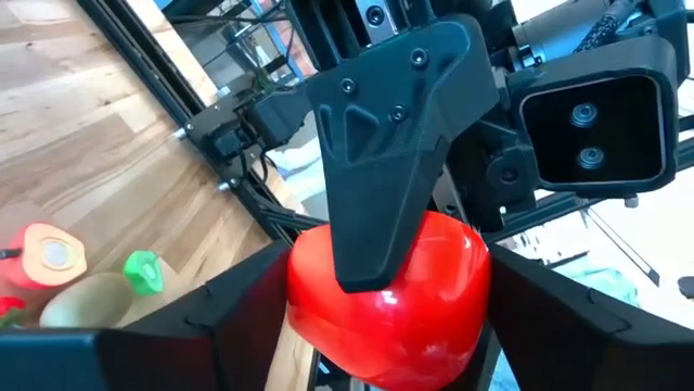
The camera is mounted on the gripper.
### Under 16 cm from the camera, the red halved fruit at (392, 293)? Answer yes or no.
Yes.

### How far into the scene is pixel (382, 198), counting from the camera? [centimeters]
I'd estimate 8.8 cm.

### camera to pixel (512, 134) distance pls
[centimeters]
Around 13.8 cm.

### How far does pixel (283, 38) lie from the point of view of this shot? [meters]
Its depth is about 1.506 m.

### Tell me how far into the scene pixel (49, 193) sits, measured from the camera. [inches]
I'd estimate 13.5 in.

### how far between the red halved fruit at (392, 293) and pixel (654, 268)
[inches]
Around 154.4 in.

